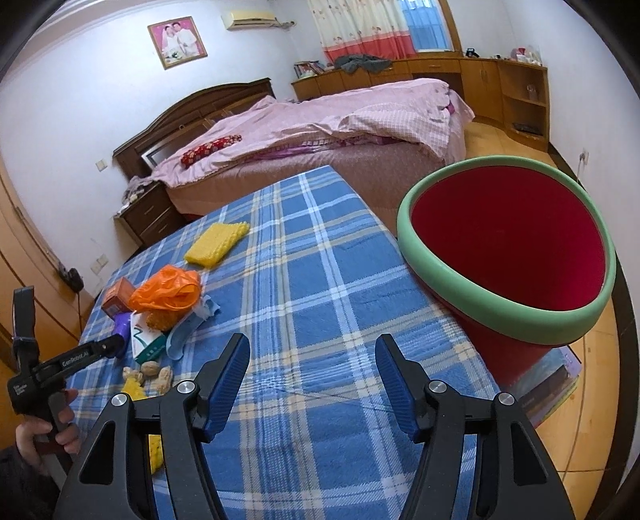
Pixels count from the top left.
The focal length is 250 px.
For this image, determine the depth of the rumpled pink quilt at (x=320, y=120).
33.9 inches

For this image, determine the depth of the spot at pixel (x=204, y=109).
75.2 inches

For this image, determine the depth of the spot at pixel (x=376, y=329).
6.6 inches

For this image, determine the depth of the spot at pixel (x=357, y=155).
29.3 inches

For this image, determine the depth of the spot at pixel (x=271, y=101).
91.9 inches

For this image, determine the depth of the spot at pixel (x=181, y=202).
62.3 inches

